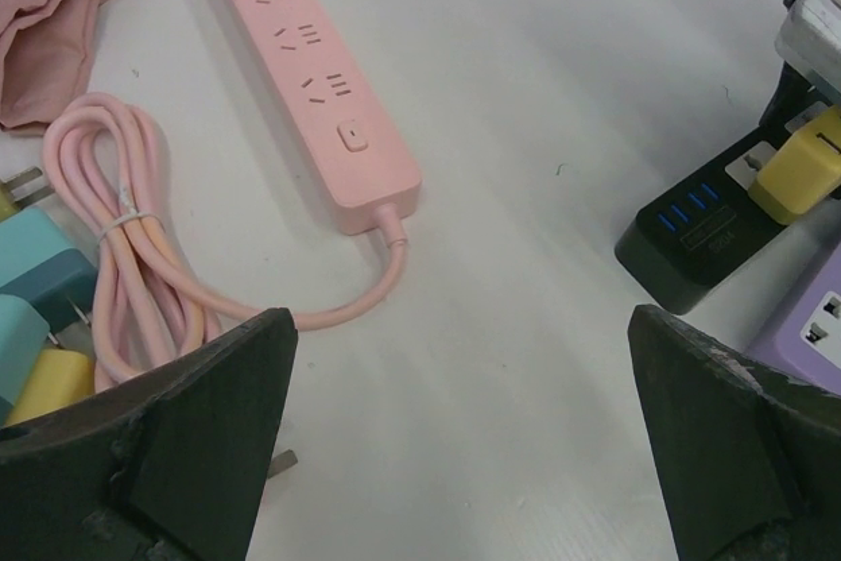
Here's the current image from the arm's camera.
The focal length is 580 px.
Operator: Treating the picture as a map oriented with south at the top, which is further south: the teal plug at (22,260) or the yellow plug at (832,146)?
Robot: The yellow plug.
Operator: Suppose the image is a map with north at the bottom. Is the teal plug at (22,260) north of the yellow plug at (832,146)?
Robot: Yes.
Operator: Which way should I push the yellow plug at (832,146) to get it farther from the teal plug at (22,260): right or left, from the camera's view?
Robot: Right.
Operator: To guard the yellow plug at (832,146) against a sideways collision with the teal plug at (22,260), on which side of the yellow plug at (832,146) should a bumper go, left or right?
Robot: Left.
